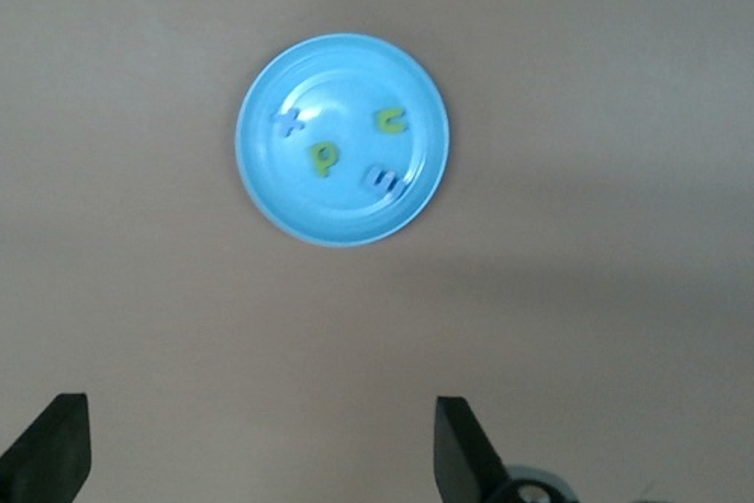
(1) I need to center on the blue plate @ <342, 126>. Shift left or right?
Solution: right
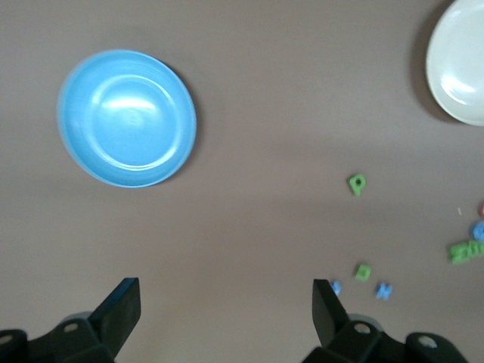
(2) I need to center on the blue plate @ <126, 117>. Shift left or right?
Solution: left
